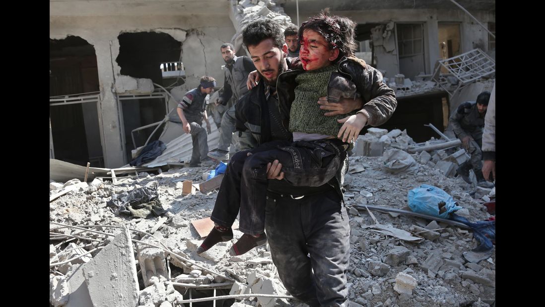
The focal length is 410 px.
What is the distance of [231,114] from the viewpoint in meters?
6.56

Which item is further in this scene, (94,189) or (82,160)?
(82,160)

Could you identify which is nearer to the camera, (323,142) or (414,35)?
(323,142)

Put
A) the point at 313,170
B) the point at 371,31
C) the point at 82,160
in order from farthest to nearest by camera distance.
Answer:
1. the point at 82,160
2. the point at 371,31
3. the point at 313,170

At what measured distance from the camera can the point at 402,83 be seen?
12.1 metres

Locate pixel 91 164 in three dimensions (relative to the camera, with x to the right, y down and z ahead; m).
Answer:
(-6.51, 0.40, 14.56)

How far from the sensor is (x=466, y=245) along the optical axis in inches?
156

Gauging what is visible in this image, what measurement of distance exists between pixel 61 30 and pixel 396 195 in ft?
32.0

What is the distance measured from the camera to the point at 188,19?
10.9m

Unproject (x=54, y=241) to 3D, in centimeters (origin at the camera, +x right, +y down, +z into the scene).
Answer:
(-245, 99, 457)

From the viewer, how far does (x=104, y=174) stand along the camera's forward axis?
26.6 feet

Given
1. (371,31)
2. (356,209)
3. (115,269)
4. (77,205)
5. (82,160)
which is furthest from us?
(82,160)

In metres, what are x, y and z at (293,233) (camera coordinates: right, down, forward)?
(0.12, 0.47, 2.39)

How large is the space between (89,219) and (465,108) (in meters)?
5.88

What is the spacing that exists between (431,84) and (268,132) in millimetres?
10921

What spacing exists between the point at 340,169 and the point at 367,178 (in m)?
3.36

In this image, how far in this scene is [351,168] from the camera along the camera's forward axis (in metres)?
5.89

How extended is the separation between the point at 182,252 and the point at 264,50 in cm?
233

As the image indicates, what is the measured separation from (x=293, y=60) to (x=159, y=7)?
28.7ft

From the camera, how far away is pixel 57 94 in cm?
1557

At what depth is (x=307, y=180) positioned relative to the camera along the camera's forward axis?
7.19ft

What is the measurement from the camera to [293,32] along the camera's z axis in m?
4.98

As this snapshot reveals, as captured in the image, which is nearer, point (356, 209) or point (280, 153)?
point (280, 153)
